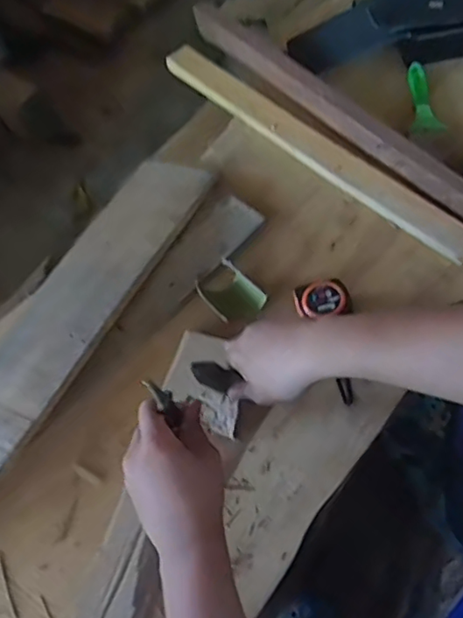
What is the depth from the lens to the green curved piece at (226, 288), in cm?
70.5
